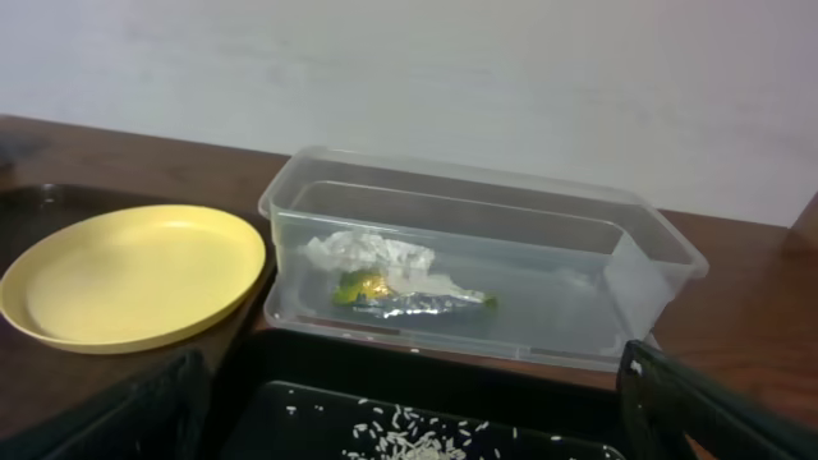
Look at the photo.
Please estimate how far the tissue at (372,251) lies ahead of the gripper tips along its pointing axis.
198 millimeters
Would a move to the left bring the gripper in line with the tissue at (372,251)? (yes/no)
yes
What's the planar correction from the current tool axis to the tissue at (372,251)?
25 millimeters to the left, 70 millimeters down
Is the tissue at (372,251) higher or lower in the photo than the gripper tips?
higher
